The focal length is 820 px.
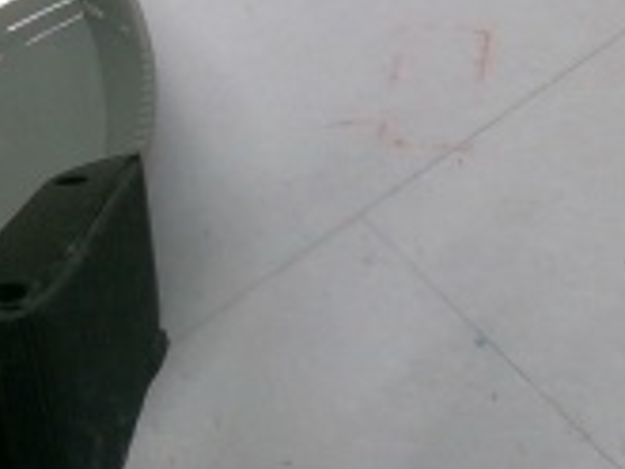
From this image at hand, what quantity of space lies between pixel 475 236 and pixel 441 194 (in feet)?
0.046

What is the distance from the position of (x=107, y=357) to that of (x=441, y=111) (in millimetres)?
135

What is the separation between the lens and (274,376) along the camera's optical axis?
0.558ft

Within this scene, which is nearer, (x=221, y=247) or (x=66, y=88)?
(x=221, y=247)

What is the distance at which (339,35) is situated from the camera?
0.738 feet

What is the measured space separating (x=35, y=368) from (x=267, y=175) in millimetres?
127

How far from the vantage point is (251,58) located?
8.79 inches

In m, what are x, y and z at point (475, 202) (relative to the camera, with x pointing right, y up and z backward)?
(0.038, 0.007, -0.190)

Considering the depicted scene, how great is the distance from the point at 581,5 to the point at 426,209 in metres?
0.080

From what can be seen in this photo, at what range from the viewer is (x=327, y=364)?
171mm

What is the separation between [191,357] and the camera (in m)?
0.174

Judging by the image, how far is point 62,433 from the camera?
0.080 metres

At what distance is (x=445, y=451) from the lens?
0.157 metres

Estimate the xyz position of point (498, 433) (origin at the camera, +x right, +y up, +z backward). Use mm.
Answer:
(37, -39, -158)

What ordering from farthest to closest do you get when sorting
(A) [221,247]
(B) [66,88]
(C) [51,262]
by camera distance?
(B) [66,88], (A) [221,247], (C) [51,262]

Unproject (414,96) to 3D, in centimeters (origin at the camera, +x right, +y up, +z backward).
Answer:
(2.6, 3.5, -21.0)

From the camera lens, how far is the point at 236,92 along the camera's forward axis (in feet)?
0.711

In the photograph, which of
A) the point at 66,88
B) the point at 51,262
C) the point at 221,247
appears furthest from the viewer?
the point at 66,88

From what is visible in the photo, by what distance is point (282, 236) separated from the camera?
0.623ft

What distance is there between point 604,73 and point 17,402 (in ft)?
0.577

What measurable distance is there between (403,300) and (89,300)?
0.101m
